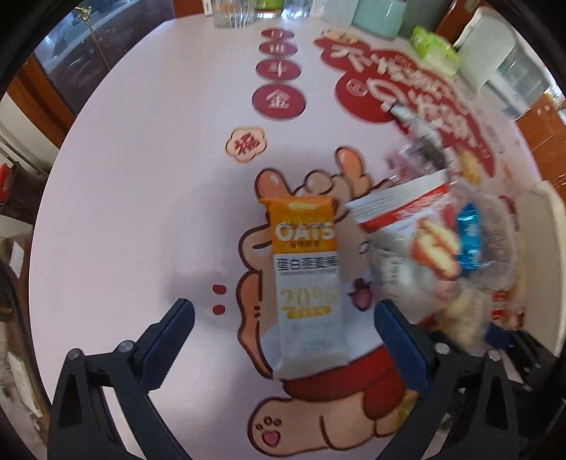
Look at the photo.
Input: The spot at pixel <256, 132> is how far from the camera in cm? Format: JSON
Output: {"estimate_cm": 17.6}
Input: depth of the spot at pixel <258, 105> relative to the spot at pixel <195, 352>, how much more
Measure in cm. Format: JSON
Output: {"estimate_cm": 5.4}
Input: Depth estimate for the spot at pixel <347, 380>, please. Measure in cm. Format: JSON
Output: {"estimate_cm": 13.3}
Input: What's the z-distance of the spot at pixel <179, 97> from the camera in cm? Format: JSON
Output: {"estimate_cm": 18.3}
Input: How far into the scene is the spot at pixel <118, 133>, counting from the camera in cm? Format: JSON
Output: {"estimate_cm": 16.7}
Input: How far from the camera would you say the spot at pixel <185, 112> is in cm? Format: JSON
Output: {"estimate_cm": 17.7}
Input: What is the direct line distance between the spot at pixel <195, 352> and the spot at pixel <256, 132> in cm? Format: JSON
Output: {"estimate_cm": 18.5}
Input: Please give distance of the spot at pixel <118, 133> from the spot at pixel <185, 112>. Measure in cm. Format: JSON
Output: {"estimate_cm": 8.3}
